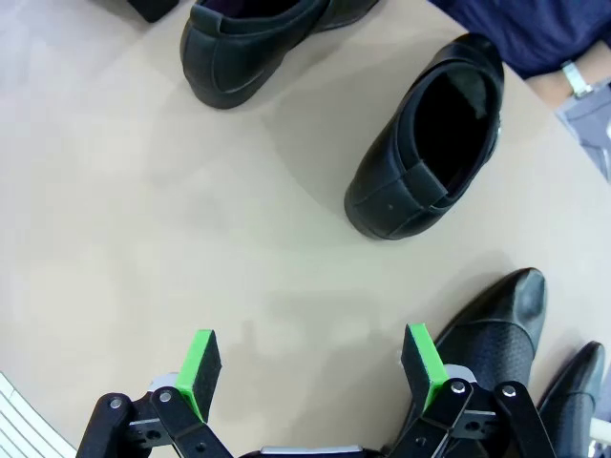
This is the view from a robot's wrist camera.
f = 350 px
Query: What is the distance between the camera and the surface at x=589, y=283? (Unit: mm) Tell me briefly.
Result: Measured from the camera, the surface at x=589, y=283 is 307 mm away.
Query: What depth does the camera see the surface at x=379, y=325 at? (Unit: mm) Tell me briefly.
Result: From the lens, the surface at x=379, y=325 is about 265 mm away.
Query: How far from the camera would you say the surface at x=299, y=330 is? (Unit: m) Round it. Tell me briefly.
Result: The camera sees the surface at x=299, y=330 at a depth of 0.26 m.
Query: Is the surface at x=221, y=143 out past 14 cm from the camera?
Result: yes
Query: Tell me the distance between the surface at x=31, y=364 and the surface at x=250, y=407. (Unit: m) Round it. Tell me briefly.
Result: Between the surface at x=31, y=364 and the surface at x=250, y=407, the distance is 0.20 m.
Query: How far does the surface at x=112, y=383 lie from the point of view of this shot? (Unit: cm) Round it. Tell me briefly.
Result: The camera is separated from the surface at x=112, y=383 by 23 cm.
